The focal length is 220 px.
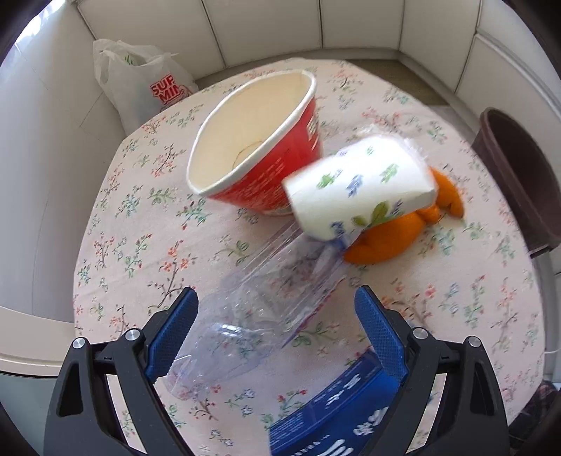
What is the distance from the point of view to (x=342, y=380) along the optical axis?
12.9cm

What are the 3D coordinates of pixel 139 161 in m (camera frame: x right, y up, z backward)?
(-0.211, 0.109, -0.270)

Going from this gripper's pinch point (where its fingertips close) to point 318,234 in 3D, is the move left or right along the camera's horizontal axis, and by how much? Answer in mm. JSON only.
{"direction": "right", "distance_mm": 24}

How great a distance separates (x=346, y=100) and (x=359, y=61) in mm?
820

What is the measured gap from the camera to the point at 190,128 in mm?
271

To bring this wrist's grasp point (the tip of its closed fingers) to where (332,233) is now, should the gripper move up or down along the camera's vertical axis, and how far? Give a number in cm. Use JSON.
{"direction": "up", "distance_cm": 3.4}

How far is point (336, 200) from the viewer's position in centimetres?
10.9

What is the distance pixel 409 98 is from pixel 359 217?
288mm

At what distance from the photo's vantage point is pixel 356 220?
0.110 meters

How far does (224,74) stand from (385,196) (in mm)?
909

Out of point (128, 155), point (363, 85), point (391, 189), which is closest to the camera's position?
point (391, 189)

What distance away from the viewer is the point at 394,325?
0.242 feet

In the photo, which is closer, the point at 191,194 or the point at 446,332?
the point at 446,332

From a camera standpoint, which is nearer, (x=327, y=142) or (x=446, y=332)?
(x=446, y=332)

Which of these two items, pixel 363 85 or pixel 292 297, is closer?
pixel 292 297

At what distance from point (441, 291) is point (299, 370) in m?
0.142

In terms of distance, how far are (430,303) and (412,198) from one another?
0.111 m

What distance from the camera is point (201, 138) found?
131 millimetres

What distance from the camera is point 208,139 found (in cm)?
13.3

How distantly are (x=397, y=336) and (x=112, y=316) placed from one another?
0.896 ft

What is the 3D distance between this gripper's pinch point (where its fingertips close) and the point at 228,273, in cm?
6.9

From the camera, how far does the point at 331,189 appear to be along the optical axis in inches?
4.31

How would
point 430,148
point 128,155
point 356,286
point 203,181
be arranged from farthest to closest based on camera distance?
point 128,155 > point 430,148 > point 356,286 > point 203,181

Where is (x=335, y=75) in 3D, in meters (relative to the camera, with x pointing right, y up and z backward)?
(0.097, 0.258, -0.278)

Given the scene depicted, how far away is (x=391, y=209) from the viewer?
0.105 meters

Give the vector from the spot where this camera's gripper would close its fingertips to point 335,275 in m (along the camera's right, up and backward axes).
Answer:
(0.038, 0.007, -0.001)

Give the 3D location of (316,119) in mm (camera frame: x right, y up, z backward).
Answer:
(32, 90, -154)
